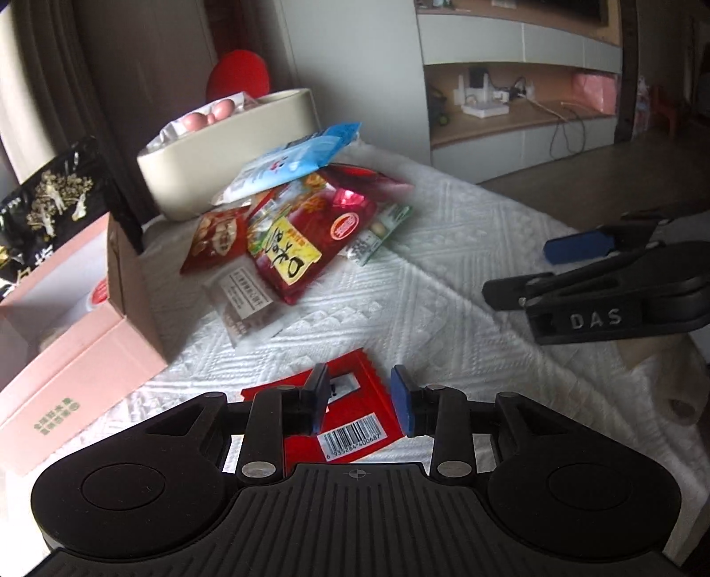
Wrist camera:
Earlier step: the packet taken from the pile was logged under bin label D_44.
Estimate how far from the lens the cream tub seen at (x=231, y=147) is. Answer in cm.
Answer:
Measured from the camera, the cream tub seen at (x=231, y=147) is 34.0 cm away.
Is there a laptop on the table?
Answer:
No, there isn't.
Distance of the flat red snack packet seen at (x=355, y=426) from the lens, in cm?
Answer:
Measured from the camera, the flat red snack packet seen at (x=355, y=426) is 15.3 cm away.
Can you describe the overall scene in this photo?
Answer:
A table covered with a white textured cloth holds a pile of colourful snack packets, a cream container and an open pink box. Black gripper jaws reach in from the bottom, and another black gripper marked DAS is at the right. Behind the table are white cabinets and a shelf with a power strip and cables.
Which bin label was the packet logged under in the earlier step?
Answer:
D_44
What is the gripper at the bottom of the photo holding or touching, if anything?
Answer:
Nothing clearly; a red packet lies near its fingertips.
